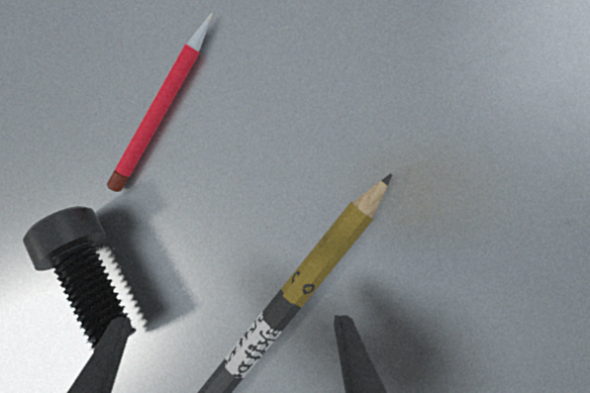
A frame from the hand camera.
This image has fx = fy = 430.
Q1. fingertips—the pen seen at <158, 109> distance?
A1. 9.8 cm

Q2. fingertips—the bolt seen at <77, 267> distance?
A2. 8.2 cm

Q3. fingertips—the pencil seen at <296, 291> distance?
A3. 3.3 cm

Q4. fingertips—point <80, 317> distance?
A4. 7.7 cm

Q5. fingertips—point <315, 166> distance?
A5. 6.7 cm

